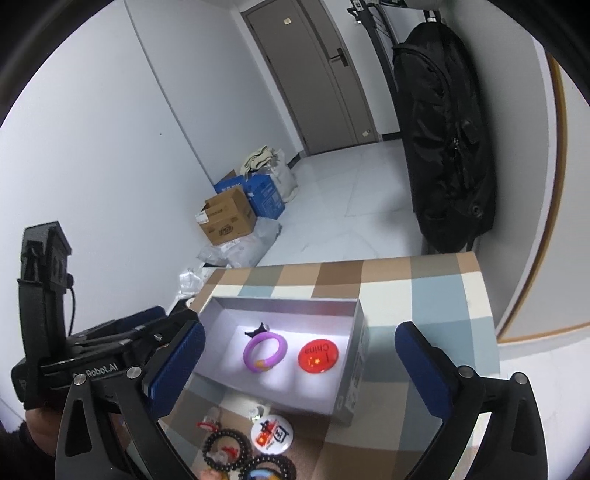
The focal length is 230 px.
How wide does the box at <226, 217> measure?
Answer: About 28.7 centimetres.
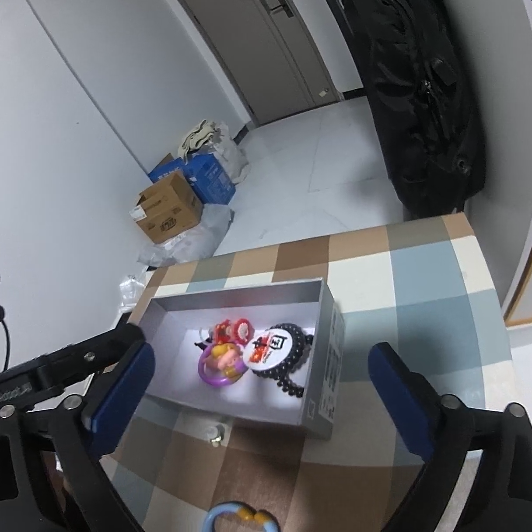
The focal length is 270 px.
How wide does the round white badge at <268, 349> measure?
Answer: About 4.1 centimetres.
